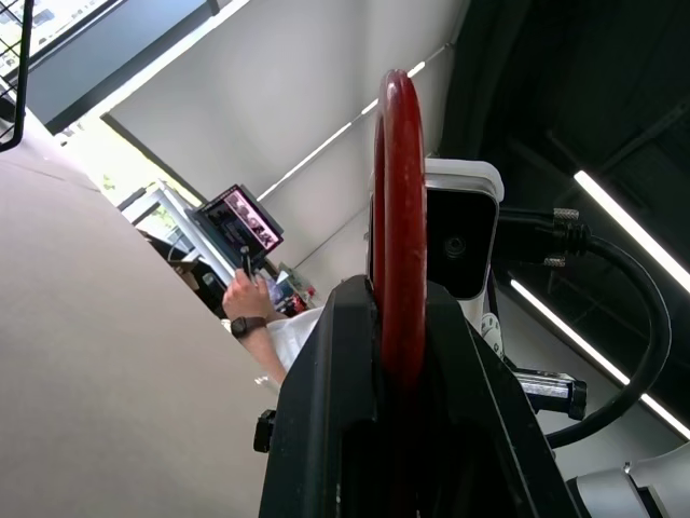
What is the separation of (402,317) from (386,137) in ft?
0.094

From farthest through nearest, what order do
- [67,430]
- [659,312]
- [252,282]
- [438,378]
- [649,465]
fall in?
[252,282] → [649,465] → [67,430] → [659,312] → [438,378]

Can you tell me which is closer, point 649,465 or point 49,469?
point 49,469

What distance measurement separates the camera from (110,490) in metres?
0.206

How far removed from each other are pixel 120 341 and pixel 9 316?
0.092 metres

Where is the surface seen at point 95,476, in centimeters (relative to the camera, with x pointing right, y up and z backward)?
(-12.2, -10.8, -20.4)

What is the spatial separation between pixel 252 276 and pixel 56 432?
2.352ft

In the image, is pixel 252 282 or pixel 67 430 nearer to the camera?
pixel 67 430

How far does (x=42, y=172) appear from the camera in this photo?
1.515 ft

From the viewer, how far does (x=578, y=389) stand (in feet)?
0.529

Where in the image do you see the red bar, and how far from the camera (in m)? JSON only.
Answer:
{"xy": [401, 231], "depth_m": 0.064}

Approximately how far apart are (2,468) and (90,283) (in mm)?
213

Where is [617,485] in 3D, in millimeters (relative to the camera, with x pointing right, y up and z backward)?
(184, -156, -286)

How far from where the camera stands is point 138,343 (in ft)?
1.135

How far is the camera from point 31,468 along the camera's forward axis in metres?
0.180

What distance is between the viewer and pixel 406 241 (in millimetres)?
64

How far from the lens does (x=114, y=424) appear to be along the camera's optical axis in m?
0.245

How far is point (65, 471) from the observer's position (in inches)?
7.59
